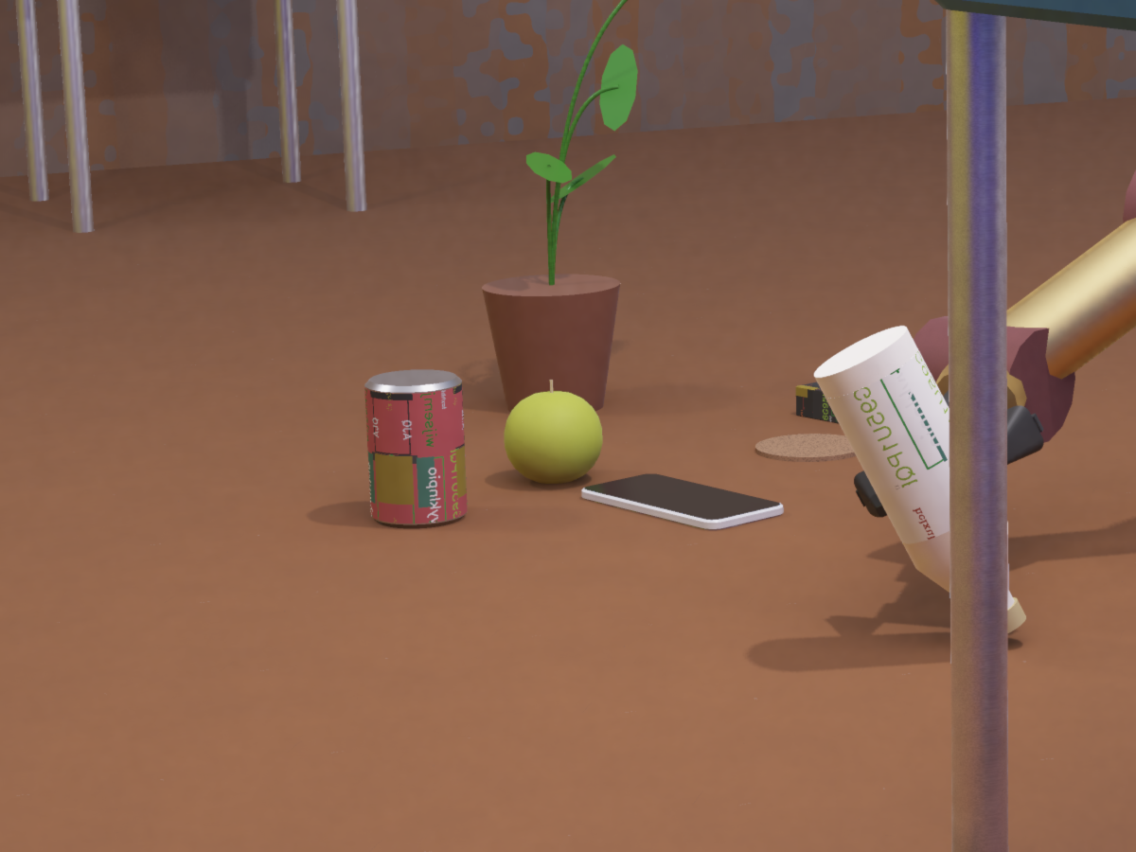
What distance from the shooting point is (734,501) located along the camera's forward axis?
2219mm

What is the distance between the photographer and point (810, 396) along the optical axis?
8.352ft

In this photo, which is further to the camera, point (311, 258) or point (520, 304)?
point (311, 258)

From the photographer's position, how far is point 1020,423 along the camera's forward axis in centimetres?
184.3

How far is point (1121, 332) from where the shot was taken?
2015 mm

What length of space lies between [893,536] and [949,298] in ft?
2.461

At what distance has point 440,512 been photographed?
2.201 metres

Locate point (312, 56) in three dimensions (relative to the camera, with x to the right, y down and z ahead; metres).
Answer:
(-0.412, -0.597, 4.697)

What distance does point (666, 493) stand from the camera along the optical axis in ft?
7.387

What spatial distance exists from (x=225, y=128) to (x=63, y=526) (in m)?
2.493

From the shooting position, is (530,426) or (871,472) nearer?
(871,472)

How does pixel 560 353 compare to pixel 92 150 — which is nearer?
pixel 560 353

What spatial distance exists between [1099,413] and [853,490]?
1.167ft

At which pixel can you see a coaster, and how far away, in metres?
(806,448), 2.414 metres

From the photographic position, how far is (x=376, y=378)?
7.269 ft

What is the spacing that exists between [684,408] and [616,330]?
1.369 ft

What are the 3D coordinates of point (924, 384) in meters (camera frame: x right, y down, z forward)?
(0.220, -0.025, 1.797)

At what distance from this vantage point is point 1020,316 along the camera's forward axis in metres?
2.011

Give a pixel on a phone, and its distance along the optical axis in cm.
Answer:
[683,502], 222.2 cm
